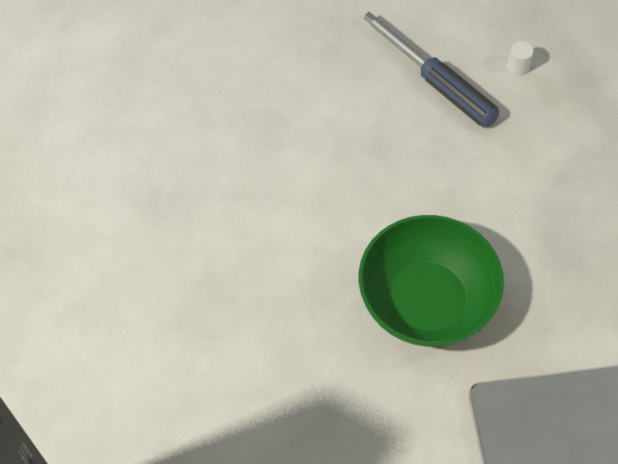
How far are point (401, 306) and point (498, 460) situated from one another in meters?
0.141

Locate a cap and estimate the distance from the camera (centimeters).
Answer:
[520,58], 97.6 centimeters

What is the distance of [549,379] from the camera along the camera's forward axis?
0.847 meters

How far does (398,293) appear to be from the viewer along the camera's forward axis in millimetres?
892

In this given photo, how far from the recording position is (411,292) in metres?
0.893

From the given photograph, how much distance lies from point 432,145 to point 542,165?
0.305ft

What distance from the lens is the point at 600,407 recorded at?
0.836 meters

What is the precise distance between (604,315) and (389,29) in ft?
1.026

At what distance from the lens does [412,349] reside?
2.867ft

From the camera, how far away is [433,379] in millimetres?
862

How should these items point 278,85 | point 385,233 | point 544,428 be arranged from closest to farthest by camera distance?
point 544,428 → point 385,233 → point 278,85

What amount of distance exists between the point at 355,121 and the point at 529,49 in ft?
0.531

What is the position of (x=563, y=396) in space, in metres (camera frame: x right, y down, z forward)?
(0.187, 0.121, 0.841)

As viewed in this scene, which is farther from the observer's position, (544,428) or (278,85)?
(278,85)

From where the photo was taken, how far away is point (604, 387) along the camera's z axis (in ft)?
2.767

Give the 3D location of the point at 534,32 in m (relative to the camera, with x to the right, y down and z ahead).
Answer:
(0.201, -0.177, 1.019)

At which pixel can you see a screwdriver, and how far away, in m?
[443, 78], 0.971 m

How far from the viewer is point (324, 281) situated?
2.964 ft

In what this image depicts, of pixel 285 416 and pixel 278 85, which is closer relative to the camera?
pixel 285 416
